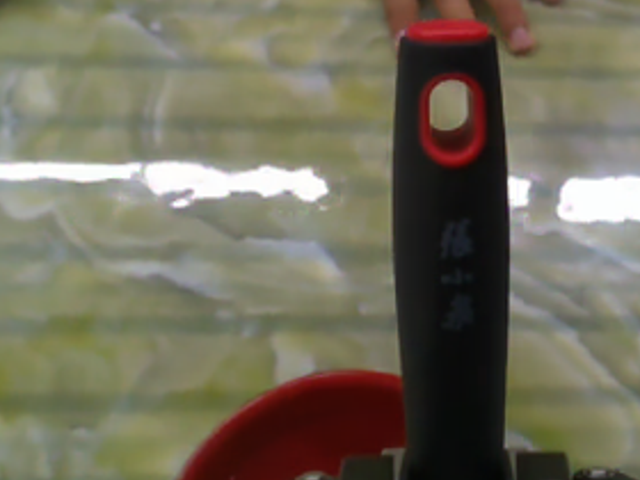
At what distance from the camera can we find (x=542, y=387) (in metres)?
0.534

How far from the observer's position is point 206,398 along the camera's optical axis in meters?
0.539

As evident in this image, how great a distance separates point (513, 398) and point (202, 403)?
157mm

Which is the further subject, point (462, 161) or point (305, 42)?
point (305, 42)

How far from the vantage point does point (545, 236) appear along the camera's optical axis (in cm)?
56.8

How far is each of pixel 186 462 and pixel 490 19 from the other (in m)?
0.322

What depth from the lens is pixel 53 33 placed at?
2.070 feet

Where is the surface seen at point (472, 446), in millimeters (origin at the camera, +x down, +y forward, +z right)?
(30, 148, 22)

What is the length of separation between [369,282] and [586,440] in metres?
0.141

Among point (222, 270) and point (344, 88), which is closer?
point (222, 270)

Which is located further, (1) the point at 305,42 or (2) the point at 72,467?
(1) the point at 305,42

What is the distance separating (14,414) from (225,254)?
12.7 centimetres

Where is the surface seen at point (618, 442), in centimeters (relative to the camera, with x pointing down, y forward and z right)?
(10.4, 52.0, 15.2)

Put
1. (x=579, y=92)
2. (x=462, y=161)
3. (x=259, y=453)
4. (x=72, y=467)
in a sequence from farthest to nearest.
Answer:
(x=579, y=92) → (x=72, y=467) → (x=259, y=453) → (x=462, y=161)

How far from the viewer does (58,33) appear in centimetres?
63.1

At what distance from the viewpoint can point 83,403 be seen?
541 millimetres

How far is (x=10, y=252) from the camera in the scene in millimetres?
576

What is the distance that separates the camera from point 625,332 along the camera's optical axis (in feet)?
1.783

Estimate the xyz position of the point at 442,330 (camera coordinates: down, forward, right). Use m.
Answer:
(0.013, 0.144, 0.017)

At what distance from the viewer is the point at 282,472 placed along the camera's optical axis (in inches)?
19.92

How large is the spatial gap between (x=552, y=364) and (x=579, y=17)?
0.746 ft

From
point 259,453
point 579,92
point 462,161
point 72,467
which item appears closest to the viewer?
point 462,161

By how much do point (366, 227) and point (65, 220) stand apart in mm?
161
